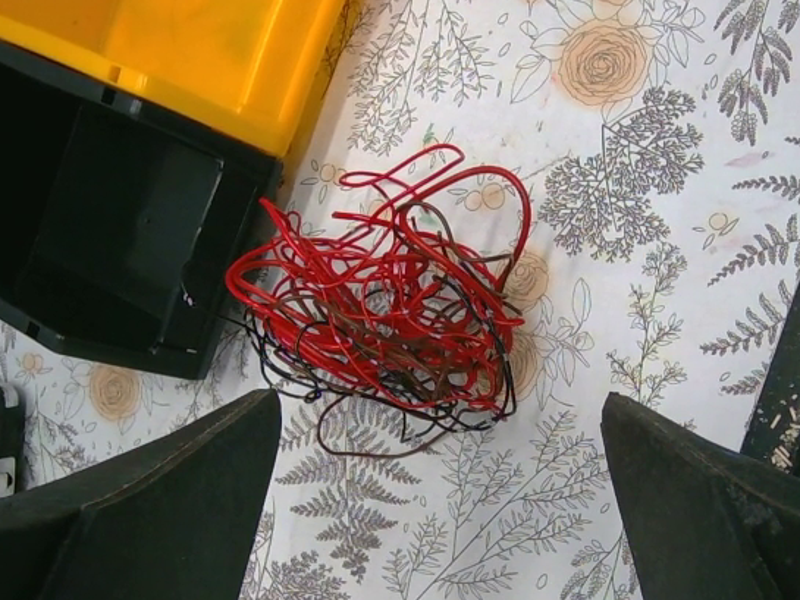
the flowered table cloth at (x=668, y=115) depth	26 cm.
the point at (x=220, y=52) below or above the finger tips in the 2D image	Above.
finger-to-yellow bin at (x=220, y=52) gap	28 cm.
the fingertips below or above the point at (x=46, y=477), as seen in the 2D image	Above.
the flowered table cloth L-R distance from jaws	Right: 10 cm.
